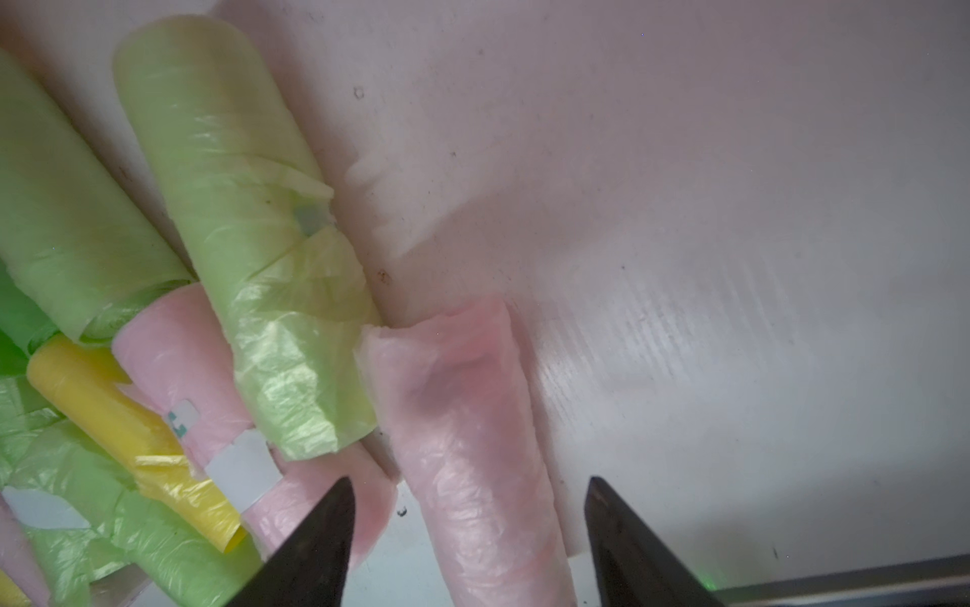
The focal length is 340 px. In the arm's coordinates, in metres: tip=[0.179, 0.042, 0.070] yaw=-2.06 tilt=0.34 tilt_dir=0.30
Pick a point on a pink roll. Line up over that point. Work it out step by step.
Pink roll: at (462, 410)
Where the gripper would land: (487, 443)
Offset right in the picture ≈ -0.009 m
Offset up in the picture ≈ 0.011 m
Picture right, in the arm's axes = (cos(yaw), sin(yaw)) = (cos(-2.06), sin(-2.06)) = (-0.470, -0.883)
Picture up, in the arm's axes = (-sin(yaw), cos(yaw)) = (0.883, -0.470)
Move = offset right · picture right + offset up · picture up = -0.009 · (-0.470, -0.883) + 0.011 · (0.883, -0.470) = (0.014, 0.003) m
New position = tip + move = (0.179, 0.042) + (0.014, 0.003) = (0.193, 0.045) m
Distance to move = √(0.014² + 0.003²) = 0.014 m
Lined up before the move (within 0.02 m)? 0.014 < 0.02, so yes
